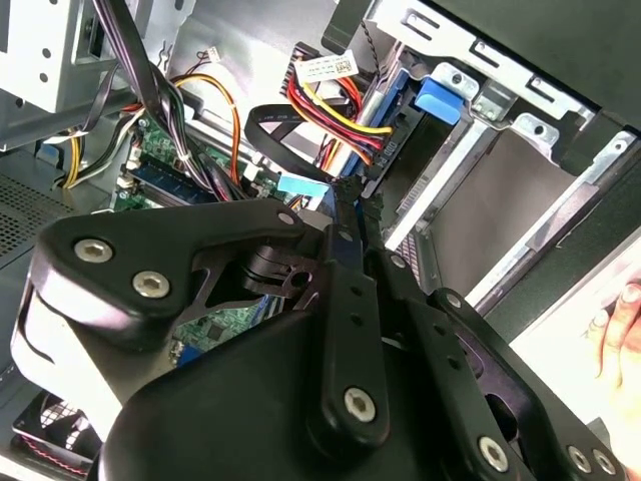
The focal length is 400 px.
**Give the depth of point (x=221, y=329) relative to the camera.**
0.408 meters.

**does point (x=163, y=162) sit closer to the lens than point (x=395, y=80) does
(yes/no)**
No.

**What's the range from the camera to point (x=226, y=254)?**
0.097 meters.

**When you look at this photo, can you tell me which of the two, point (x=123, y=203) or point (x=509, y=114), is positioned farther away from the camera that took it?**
Point (x=123, y=203).

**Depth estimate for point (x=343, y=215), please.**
0.133 meters.

